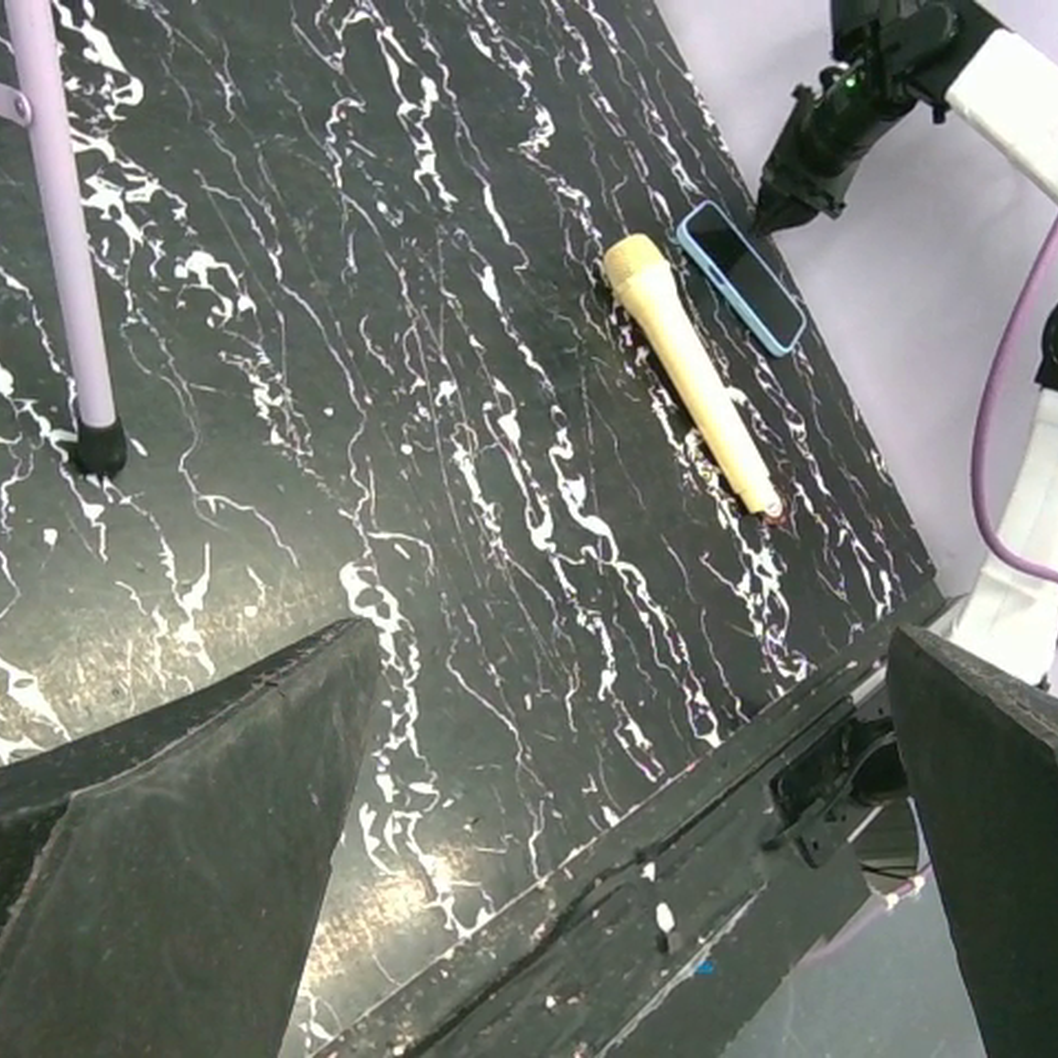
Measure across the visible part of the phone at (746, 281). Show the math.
Real size ≈ 15.3 cm
Edge pixels: (691, 214), (796, 342)
Size in pixels = sqrt((796 - 691)^2 + (342 - 214)^2) = 166 px
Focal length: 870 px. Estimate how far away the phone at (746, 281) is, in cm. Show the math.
Depth = focal length * real size / size in pixels = 870 * 15.3 / 166 = 80.2 cm
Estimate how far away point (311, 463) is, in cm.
47.0
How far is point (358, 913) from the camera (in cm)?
40.8
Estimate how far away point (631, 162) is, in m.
0.758
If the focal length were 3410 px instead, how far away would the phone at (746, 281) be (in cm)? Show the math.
Depth = focal length * real size / size in pixels = 3410 * 15.3 / 166 = 314.3 cm
